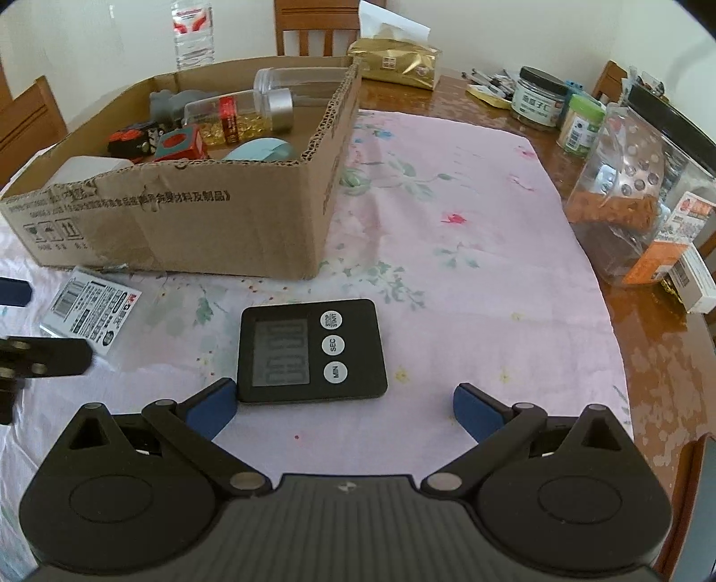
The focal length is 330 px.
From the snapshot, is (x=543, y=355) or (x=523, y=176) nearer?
(x=543, y=355)

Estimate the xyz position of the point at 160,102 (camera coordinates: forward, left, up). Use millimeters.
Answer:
(253, 189, 209)

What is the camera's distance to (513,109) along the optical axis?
36.1 cm

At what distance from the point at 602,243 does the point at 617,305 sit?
0.049 meters

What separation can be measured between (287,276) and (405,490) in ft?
0.462

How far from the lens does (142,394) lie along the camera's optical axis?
0.145 m

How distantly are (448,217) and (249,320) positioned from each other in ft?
0.501

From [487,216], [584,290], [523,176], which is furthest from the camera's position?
[523,176]

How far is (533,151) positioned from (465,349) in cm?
28.1

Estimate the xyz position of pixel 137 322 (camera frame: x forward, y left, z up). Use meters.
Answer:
(0.170, 0.124, -0.009)

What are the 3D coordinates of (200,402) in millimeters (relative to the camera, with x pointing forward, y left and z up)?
(102, 49, -32)

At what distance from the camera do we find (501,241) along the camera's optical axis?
0.212m

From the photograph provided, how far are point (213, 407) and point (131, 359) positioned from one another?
85 millimetres

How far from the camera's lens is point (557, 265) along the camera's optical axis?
0.660ft

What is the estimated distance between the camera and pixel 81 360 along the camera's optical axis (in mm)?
123

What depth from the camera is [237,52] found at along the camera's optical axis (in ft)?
3.131

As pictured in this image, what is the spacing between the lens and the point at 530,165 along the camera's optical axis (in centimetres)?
28.1

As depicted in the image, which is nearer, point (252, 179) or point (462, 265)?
point (252, 179)

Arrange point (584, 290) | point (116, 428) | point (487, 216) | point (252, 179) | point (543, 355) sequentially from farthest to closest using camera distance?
1. point (487, 216)
2. point (584, 290)
3. point (543, 355)
4. point (252, 179)
5. point (116, 428)

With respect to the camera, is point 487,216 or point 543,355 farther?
point 487,216

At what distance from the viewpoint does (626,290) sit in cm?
19.4

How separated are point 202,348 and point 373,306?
0.093 metres

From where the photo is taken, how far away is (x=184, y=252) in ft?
0.546
